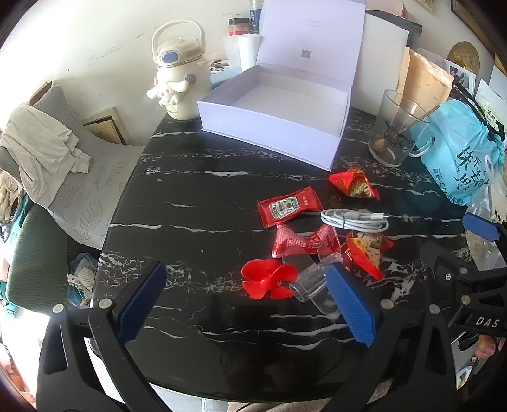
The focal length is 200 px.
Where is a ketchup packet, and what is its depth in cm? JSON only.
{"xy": [286, 206], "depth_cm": 22.1}
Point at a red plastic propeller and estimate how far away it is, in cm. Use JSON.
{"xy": [267, 282], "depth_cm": 16.0}
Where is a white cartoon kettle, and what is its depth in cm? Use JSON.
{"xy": [181, 79], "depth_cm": 25.3}
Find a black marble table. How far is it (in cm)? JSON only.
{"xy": [190, 222], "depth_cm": 22.3}
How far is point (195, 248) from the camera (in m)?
0.21
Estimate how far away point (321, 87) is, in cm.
34.9
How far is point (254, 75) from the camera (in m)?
0.38
